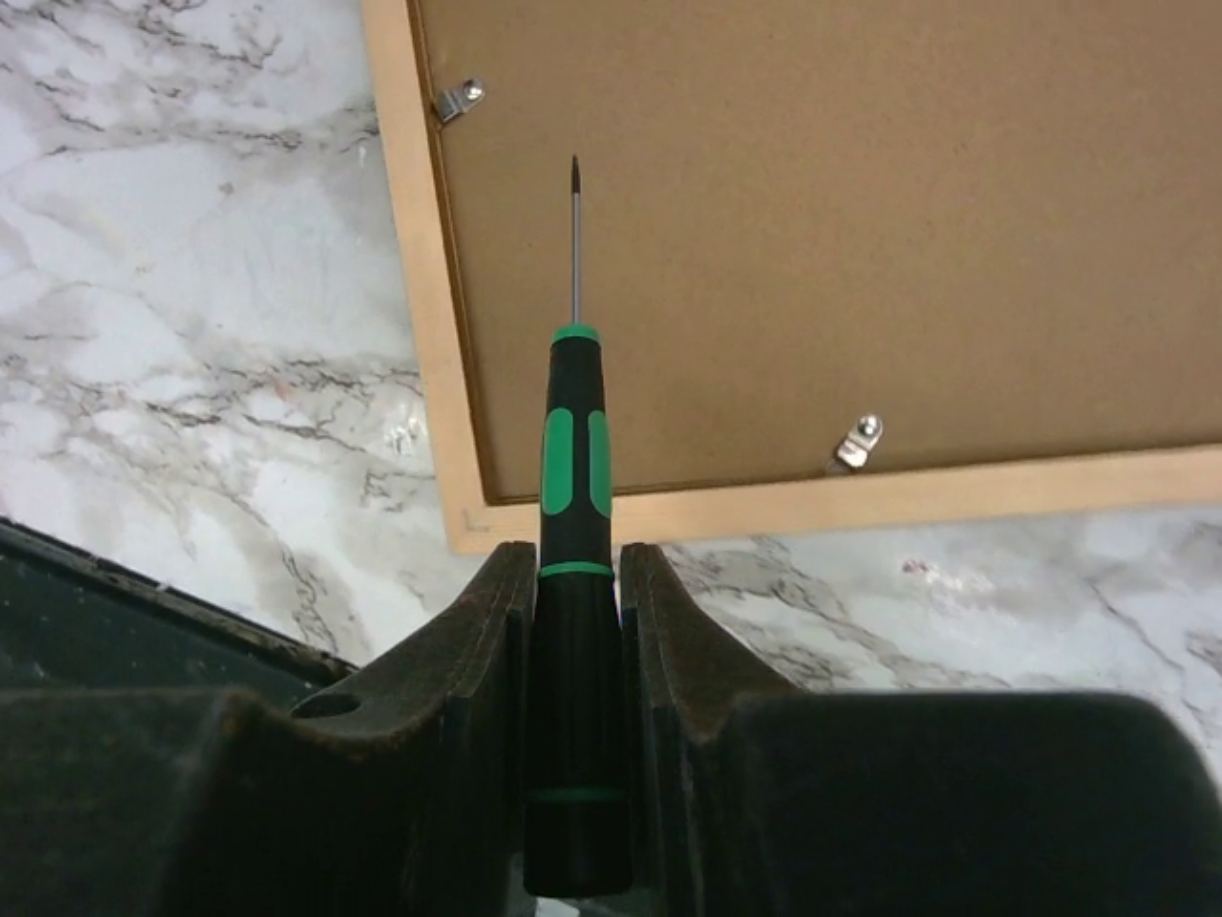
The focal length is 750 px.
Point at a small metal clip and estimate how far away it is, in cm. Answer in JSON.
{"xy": [461, 100], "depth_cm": 22.2}
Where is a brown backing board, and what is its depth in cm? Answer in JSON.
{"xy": [930, 214], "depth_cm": 20.9}
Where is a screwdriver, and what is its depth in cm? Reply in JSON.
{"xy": [575, 826], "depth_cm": 10.0}
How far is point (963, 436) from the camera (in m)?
0.215
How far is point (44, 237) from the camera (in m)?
0.268
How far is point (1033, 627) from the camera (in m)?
0.226
